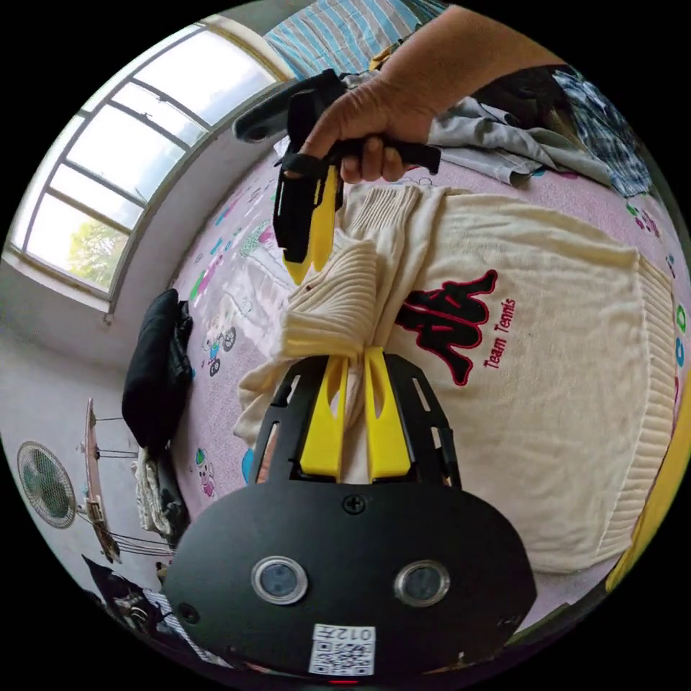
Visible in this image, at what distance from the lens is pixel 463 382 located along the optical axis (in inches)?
6.69

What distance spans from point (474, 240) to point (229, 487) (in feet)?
1.867

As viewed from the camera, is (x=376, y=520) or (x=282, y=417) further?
(x=282, y=417)

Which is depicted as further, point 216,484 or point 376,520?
point 216,484

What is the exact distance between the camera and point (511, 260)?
0.174 meters

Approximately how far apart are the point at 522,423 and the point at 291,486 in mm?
199

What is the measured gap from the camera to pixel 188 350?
54.2 cm

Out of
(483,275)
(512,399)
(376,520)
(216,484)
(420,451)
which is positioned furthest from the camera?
(216,484)

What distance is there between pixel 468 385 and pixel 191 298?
3.122 feet

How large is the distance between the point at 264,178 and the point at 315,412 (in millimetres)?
1165

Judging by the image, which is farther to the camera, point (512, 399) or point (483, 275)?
point (483, 275)

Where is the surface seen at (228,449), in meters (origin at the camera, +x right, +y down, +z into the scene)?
(-0.233, 0.189, 0.324)

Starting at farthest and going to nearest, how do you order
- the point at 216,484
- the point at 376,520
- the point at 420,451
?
the point at 216,484 > the point at 420,451 > the point at 376,520

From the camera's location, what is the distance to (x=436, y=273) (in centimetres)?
21.6

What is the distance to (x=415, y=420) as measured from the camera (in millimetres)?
77

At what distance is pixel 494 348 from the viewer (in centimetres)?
16.8

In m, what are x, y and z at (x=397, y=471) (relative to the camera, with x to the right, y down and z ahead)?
(0.017, 0.041, 0.061)

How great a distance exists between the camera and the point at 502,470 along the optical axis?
5.29 inches

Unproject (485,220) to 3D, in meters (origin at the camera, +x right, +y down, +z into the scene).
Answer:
(0.182, -0.175, 0.198)

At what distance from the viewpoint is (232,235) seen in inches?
24.49

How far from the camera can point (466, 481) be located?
150mm

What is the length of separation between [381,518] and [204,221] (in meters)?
1.936

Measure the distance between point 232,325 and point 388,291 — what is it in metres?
0.366
